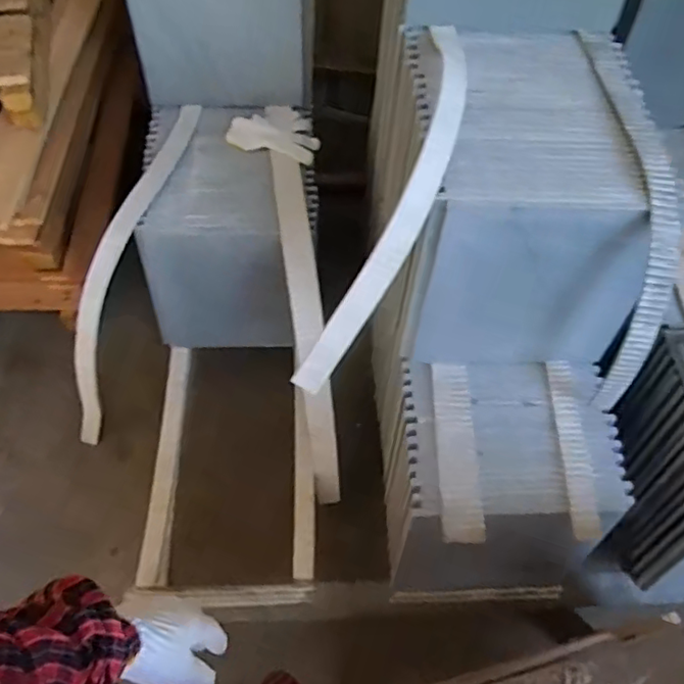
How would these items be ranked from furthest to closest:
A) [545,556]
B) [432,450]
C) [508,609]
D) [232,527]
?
[232,527] → [508,609] → [545,556] → [432,450]

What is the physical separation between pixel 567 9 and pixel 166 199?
2.313ft

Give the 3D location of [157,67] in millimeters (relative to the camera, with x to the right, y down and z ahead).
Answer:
(-344, -512, 1138)

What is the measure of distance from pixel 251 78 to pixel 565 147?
27.43 inches

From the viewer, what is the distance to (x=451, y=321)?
87.3 centimetres

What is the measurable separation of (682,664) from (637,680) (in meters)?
0.054

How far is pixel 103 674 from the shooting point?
42.1cm

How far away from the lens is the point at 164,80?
3.808 feet

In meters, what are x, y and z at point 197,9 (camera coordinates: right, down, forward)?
(-0.258, -0.594, 1.089)

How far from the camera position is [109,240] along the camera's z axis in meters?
1.055

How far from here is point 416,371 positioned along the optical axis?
3.059 ft

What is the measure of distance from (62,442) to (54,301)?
32.2 centimetres

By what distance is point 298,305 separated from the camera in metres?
1.048

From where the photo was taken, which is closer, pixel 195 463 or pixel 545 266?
pixel 545 266

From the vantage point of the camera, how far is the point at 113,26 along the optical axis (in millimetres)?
1399

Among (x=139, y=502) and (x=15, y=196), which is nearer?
(x=15, y=196)

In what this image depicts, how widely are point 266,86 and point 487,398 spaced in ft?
2.528

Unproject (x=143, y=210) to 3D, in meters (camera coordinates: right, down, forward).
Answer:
(-0.346, -0.229, 1.062)

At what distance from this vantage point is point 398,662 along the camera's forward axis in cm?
123.3

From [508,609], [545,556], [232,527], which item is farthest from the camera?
[232,527]

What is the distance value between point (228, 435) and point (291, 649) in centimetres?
43.7

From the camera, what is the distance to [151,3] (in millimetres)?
1050

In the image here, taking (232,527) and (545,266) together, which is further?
(232,527)
